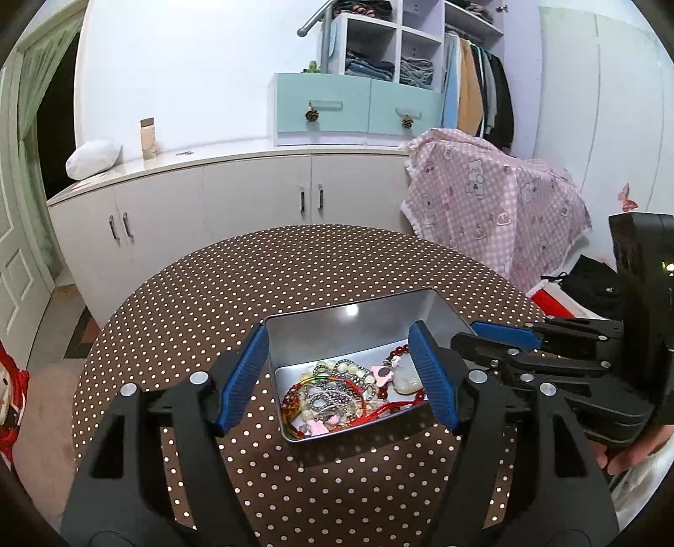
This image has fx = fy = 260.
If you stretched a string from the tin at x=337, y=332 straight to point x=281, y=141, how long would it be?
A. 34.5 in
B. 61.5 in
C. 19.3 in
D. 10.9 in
A.
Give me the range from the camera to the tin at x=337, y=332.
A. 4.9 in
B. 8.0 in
B.
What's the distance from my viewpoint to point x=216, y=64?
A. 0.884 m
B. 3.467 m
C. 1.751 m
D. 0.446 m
A.
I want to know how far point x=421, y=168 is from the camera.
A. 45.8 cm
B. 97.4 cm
B.
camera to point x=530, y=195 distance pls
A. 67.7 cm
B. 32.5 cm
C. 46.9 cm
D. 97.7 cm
A.
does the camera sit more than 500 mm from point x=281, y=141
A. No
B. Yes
B.
